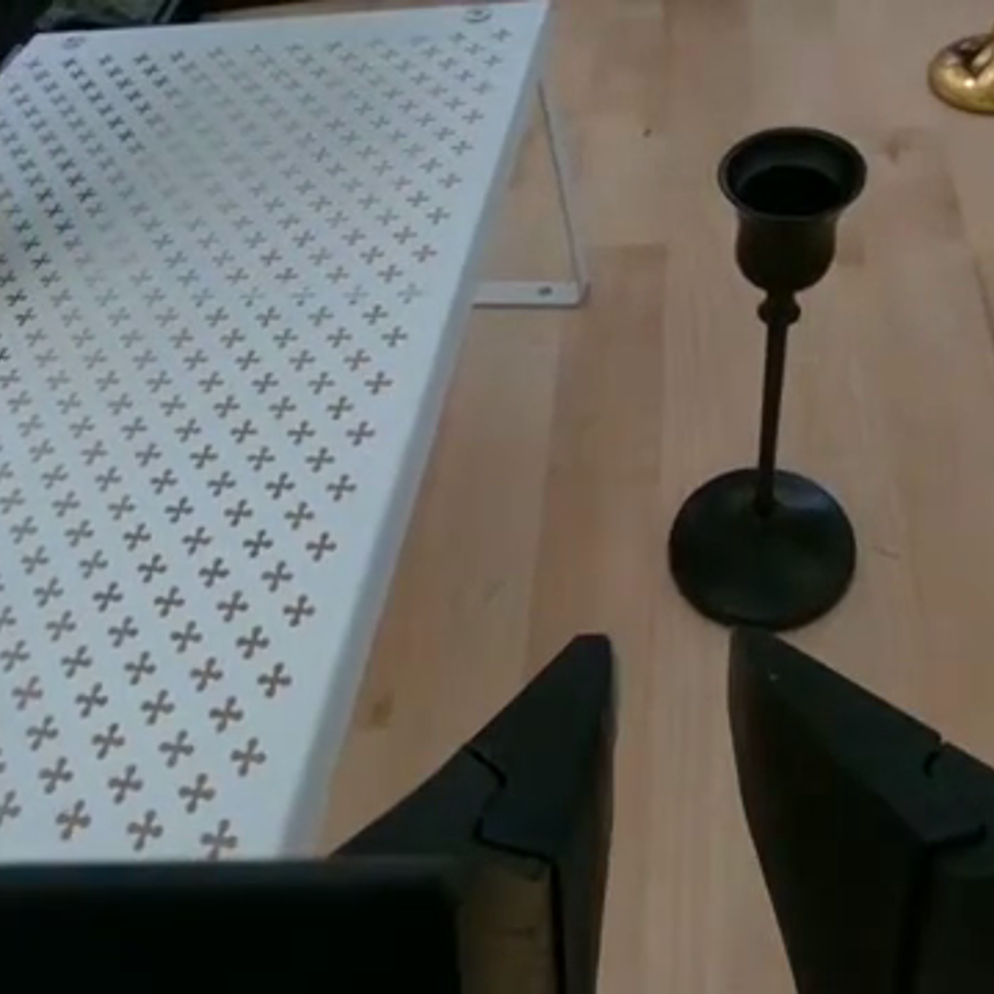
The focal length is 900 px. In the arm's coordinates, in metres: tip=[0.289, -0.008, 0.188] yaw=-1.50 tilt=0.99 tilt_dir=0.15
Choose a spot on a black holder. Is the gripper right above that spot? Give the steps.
Black holder: at (757, 534)
Spot straight below the gripper: (688, 961)
Error right in the picture ≈ 0.035 m
Error up in the picture ≈ 0.139 m
Picture right, in the arm's axes = (cos(yaw), sin(yaw)) = (cos(-1.50), sin(-1.50)) = (0.071, -0.997)
Picture up, in the arm's axes = (-sin(yaw), cos(yaw)) = (0.997, 0.071)
Move = error right × picture right + error up × picture up = 0.035 × (0.071, -0.997) + 0.139 × (0.997, 0.071) = (0.141, -0.025) m
Goal = tip + move = (0.289, -0.008) + (0.141, -0.025) = (0.430, -0.033) m
Distance to move = √(0.141² + (-0.025)²) = 0.143 m
Lined up (within 0.02 m)? 0.143 ≥ 0.02, so no
